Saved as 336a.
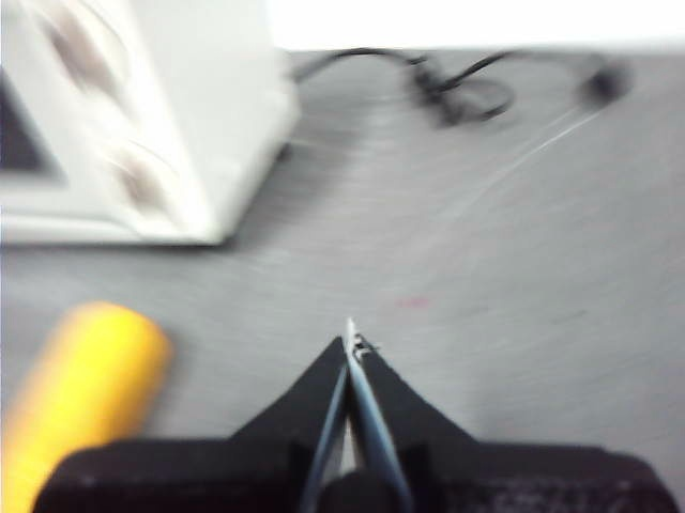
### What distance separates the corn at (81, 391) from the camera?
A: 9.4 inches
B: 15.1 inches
A: 9.4 inches

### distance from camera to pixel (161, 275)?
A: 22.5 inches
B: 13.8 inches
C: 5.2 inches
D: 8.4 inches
B: 13.8 inches

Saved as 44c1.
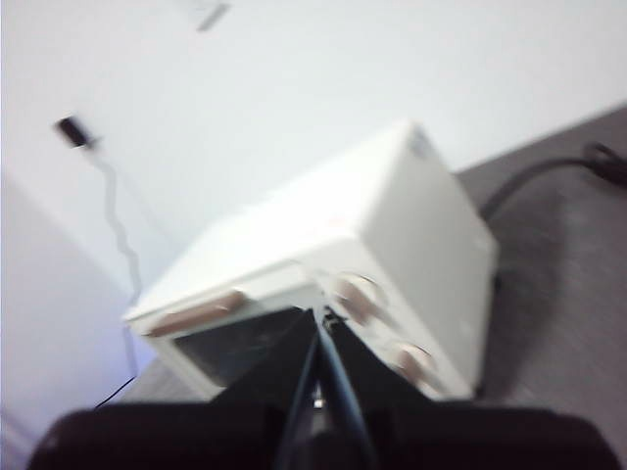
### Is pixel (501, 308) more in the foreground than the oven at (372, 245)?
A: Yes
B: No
B: No

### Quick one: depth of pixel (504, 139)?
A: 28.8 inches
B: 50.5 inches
A: 28.8 inches

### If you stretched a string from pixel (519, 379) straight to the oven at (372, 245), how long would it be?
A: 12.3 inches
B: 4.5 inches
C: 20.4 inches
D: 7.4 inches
D: 7.4 inches

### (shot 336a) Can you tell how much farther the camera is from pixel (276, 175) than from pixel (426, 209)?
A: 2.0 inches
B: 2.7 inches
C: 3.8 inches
B: 2.7 inches

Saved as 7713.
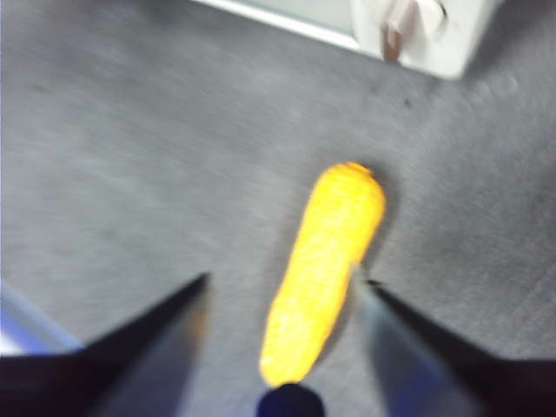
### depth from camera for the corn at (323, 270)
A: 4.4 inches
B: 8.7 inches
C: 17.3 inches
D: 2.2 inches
B: 8.7 inches

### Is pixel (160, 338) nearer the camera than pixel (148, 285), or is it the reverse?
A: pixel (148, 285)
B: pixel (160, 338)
B: pixel (160, 338)

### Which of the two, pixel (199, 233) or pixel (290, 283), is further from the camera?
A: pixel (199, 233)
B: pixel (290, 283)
A: pixel (199, 233)

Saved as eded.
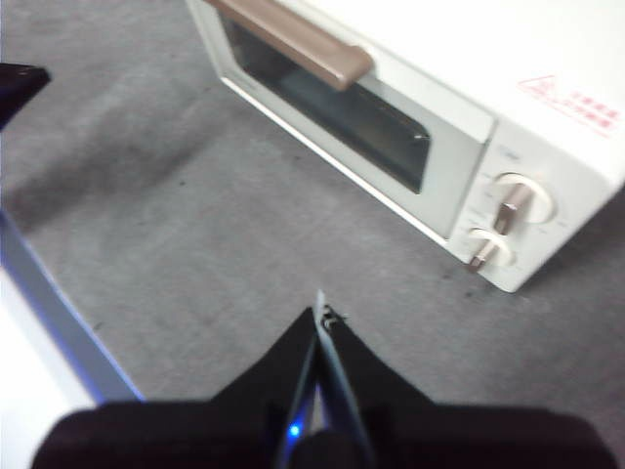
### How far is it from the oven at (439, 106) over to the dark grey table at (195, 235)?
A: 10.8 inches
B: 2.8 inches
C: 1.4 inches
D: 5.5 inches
A: 10.8 inches

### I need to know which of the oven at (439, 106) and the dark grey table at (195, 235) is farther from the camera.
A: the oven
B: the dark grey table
B: the dark grey table

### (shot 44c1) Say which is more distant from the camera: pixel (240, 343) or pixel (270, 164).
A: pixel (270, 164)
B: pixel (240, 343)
A: pixel (270, 164)

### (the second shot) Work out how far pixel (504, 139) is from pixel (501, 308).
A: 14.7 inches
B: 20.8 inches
A: 14.7 inches

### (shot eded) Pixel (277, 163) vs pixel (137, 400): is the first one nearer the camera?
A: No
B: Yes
A: No

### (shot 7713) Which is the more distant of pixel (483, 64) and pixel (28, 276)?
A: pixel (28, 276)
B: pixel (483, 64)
A: pixel (28, 276)

